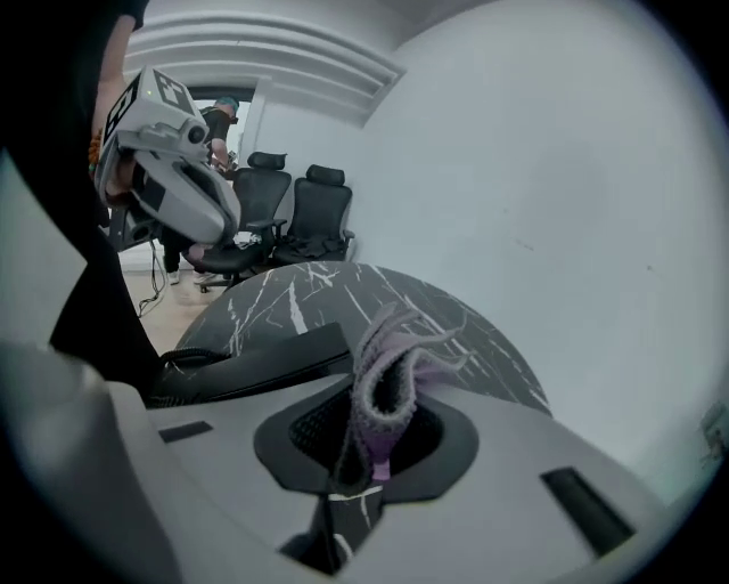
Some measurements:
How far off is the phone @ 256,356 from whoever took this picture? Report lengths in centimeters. 16.7 centimeters.
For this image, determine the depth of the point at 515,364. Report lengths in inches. 14.2 inches.
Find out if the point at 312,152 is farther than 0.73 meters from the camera Yes.
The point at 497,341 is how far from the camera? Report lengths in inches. 17.0 inches.
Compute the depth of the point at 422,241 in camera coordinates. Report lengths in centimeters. 80.2 centimeters.
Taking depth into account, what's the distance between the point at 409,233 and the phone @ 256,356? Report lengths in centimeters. 86.9 centimeters.
